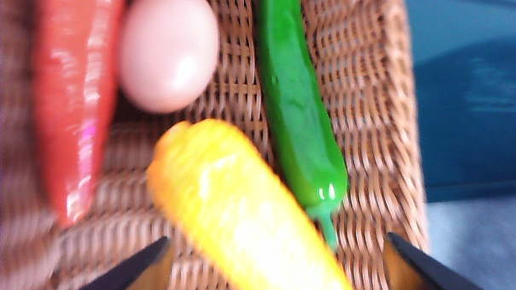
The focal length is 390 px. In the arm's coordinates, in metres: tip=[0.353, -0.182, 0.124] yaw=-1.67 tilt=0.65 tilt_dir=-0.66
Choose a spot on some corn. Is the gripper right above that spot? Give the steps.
Corn: at (256, 233)
Where the gripper would land: (245, 240)
Gap right in the picture ~ 0.004 m
Gap up in the picture ~ 0.002 m
Picture right, in the arm's axes = (cos(yaw), sin(yaw)) = (cos(-1.67), sin(-1.67)) = (-0.099, -0.995)
Picture up, in the arm's axes = (-sin(yaw), cos(yaw)) = (0.995, -0.099)
Move = gap right * picture right + gap up * picture up = 0.004 * (-0.099, -0.995) + 0.002 * (0.995, -0.099) = (0.002, -0.004) m
New position = tip + move = (0.353, -0.182) + (0.002, -0.004) = (0.355, -0.186) m
Distance to move = sqrt(0.002**2 + (-0.004)**2) = 0.004 m
Lined up (within 0.02 m)? 0.004 < 0.02, so yes
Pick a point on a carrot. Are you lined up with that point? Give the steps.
Carrot: at (76, 75)
Where the gripper would land: (245, 240)
Gap right in the picture ~ -0.068 m
Gap up in the picture ~ 0.065 m
Picture right, in the arm's axes = (cos(yaw), sin(yaw)) = (cos(-1.67), sin(-1.67)) = (-0.099, -0.995)
Picture up, in the arm's axes = (-sin(yaw), cos(yaw)) = (0.995, -0.099)
Move = gap right * picture right + gap up * picture up = -0.068 * (-0.099, -0.995) + 0.065 * (0.995, -0.099) = (0.071, 0.061) m
New position = tip + move = (0.353, -0.182) + (0.071, 0.061) = (0.424, -0.121) m
Distance to move = sqrt(0.071**2 + 0.061**2) = 0.094 m
Lined up (within 0.02 m)? 0.094 >= 0.02, so no
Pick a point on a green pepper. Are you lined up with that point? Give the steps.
Green pepper: at (299, 109)
Where the gripper would land: (245, 240)
Gap right in the picture ~ 0.031 m
Gap up in the picture ~ 0.062 m
Picture right, in the arm's axes = (cos(yaw), sin(yaw)) = (cos(-1.67), sin(-1.67)) = (-0.099, -0.995)
Picture up, in the arm's axes = (-sin(yaw), cos(yaw)) = (0.995, -0.099)
Move = gap right * picture right + gap up * picture up = 0.031 * (-0.099, -0.995) + 0.062 * (0.995, -0.099) = (0.059, -0.037) m
New position = tip + move = (0.353, -0.182) + (0.059, -0.037) = (0.412, -0.219) m
Distance to move = sqrt(0.059**2 + (-0.037)**2) = 0.070 m
Lined up (within 0.02 m)? 0.070 >= 0.02, so no
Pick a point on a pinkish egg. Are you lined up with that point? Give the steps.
Pinkish egg: at (168, 45)
Where the gripper would land: (245, 240)
Gap right in the picture ~ -0.034 m
Gap up in the picture ~ 0.079 m
Picture right, in the arm's axes = (cos(yaw), sin(yaw)) = (cos(-1.67), sin(-1.67)) = (-0.099, -0.995)
Picture up, in the arm's axes = (-sin(yaw), cos(yaw)) = (0.995, -0.099)
Move = gap right * picture right + gap up * picture up = -0.034 * (-0.099, -0.995) + 0.079 * (0.995, -0.099) = (0.082, 0.026) m
New position = tip + move = (0.353, -0.182) + (0.082, 0.026) = (0.435, -0.156) m
Distance to move = sqrt(0.082**2 + 0.026**2) = 0.086 m
Lined up (within 0.02 m)? 0.086 >= 0.02, so no
